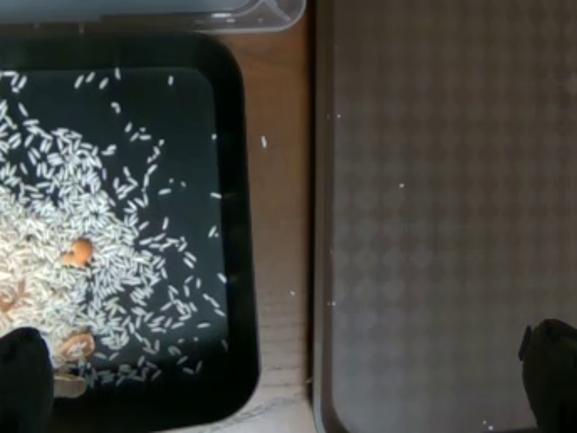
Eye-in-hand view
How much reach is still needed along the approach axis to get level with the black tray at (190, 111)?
0.205 metres
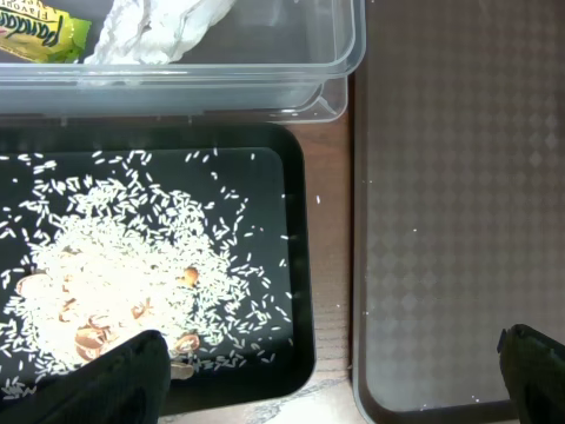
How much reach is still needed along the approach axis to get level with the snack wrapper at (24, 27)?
0.200 metres
